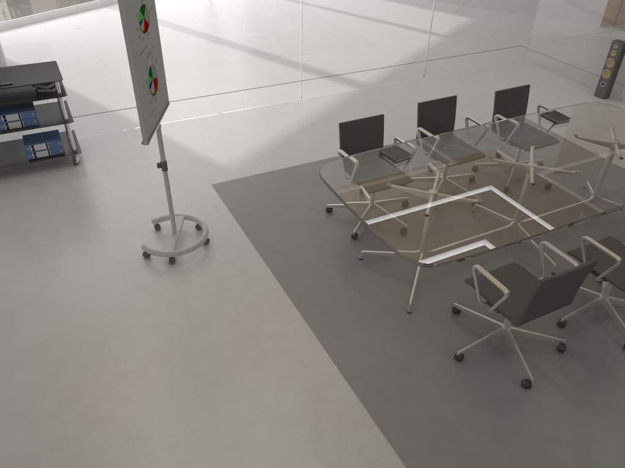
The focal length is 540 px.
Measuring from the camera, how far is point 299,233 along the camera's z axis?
14.6ft

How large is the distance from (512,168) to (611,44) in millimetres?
4013

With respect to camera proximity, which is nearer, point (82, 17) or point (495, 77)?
point (82, 17)

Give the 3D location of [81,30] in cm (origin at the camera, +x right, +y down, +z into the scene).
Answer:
(-223, -196, 522)

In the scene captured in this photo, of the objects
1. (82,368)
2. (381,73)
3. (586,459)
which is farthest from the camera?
(381,73)

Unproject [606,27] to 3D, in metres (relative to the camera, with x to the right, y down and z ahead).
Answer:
(3.73, -2.62, 6.85)

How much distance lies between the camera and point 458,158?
13.2 ft

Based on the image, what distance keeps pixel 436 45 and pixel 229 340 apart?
542 cm

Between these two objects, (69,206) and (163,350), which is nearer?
(163,350)

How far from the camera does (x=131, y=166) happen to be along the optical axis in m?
5.28

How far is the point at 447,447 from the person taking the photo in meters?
2.88

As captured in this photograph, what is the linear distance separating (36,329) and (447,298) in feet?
9.09

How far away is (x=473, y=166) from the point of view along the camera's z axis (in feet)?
12.9

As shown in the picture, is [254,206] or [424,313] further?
[254,206]

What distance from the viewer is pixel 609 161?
13.2 feet

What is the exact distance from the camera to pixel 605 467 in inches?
111

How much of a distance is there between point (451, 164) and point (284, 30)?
10.4 ft

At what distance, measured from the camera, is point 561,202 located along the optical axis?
354cm

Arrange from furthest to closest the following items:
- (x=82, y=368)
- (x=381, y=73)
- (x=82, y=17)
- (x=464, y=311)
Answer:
(x=381, y=73)
(x=82, y=17)
(x=464, y=311)
(x=82, y=368)

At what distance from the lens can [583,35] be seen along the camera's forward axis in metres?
7.17

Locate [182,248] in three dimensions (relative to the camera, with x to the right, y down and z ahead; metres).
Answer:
(-0.98, 0.11, 4.06)

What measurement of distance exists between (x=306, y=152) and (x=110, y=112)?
213 cm

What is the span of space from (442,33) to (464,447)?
19.1 feet
